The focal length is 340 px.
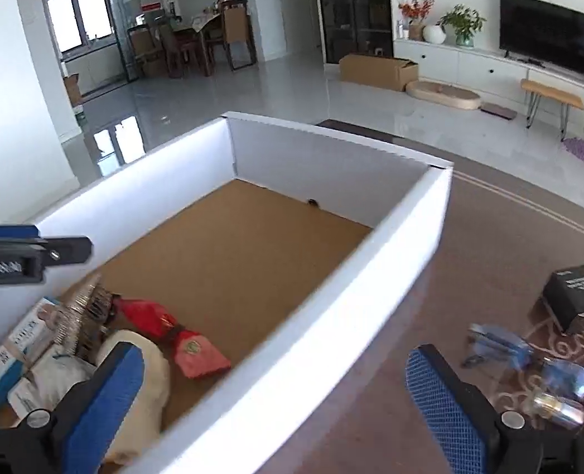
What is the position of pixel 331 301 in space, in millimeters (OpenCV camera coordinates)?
(19, 31, 165)

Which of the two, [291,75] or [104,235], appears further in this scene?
[291,75]

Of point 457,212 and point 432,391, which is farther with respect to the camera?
point 457,212

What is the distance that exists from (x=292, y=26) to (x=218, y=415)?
16.477ft

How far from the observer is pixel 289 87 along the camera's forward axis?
293.4 cm

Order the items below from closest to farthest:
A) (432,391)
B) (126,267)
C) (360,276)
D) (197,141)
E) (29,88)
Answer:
(432,391)
(360,276)
(126,267)
(197,141)
(29,88)

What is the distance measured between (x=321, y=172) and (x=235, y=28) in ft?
13.857

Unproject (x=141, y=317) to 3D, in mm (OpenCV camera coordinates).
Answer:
(-126, 68, 265)

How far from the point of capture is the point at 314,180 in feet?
1.293

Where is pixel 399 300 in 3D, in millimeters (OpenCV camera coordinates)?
(92, 53, 280)

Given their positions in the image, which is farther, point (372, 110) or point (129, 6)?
point (129, 6)

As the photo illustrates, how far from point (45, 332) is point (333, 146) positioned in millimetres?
344

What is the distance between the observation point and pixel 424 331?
0.262 metres

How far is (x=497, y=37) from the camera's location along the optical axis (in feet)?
6.780

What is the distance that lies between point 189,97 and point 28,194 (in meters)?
2.088

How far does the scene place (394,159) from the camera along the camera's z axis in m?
0.311

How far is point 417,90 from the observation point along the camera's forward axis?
2.374 m

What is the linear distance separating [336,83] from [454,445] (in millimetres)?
3177

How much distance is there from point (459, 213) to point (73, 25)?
5592 millimetres

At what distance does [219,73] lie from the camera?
3.925 metres

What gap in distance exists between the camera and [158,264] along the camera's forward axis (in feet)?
1.146

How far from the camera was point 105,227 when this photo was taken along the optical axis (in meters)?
0.356

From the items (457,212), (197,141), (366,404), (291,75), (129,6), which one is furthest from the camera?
(129,6)
